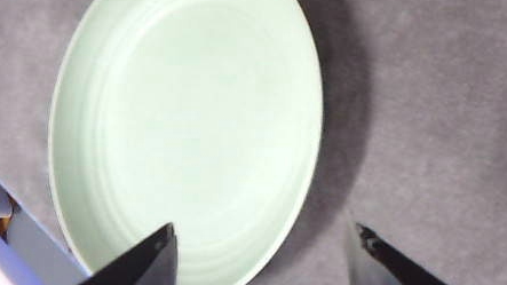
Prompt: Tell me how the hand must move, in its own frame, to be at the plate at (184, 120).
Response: 46 mm to the left, 28 mm down and 171 mm forward

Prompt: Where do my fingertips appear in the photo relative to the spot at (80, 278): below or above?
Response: Above

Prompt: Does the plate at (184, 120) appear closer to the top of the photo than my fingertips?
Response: Yes

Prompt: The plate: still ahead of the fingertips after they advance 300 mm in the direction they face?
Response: No

